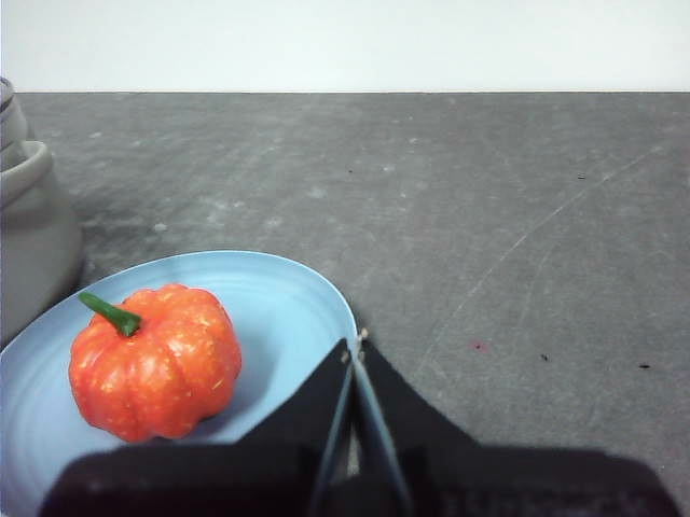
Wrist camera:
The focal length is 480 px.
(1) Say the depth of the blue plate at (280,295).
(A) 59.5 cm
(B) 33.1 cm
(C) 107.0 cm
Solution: (B) 33.1 cm
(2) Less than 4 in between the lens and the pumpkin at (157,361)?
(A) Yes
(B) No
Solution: (B) No
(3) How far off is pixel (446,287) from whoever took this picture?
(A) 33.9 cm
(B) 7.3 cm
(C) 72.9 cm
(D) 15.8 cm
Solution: (A) 33.9 cm
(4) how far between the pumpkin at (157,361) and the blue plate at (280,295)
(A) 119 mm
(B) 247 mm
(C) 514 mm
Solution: (A) 119 mm
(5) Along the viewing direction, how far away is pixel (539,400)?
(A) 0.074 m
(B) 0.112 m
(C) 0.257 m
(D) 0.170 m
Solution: (C) 0.257 m
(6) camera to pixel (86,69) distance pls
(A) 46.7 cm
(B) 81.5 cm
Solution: (B) 81.5 cm
